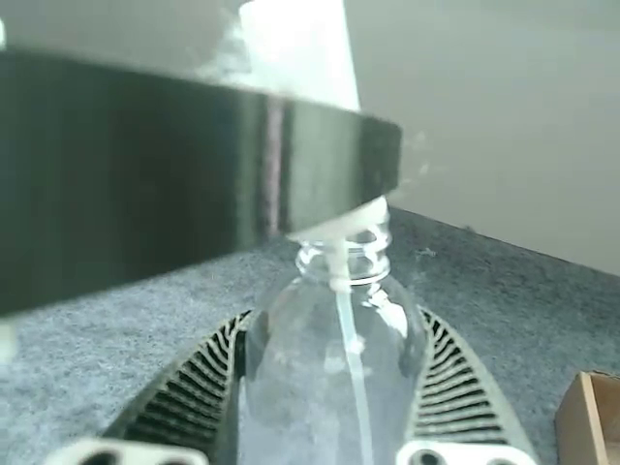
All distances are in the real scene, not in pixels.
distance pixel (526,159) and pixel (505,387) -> approx. 225 mm
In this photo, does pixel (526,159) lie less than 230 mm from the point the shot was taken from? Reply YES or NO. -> NO
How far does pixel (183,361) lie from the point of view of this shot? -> approx. 94 mm
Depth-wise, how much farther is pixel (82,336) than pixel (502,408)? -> approx. 192 mm
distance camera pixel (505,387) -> approx. 290 mm
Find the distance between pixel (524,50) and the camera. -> approx. 379 mm
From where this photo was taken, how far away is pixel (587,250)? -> approx. 431 mm
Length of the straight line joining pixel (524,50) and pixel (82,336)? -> approx. 407 mm
